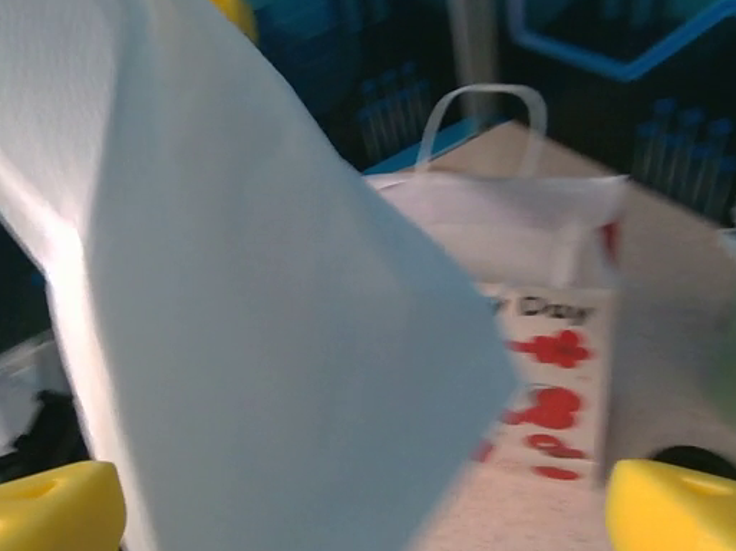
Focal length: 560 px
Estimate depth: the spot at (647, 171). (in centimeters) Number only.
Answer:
74.6
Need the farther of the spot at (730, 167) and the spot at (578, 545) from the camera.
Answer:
spot at (730, 167)
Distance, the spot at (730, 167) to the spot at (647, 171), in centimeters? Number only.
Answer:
11.7
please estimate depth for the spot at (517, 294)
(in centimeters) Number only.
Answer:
34.6
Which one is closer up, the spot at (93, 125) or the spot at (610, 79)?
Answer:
spot at (93, 125)
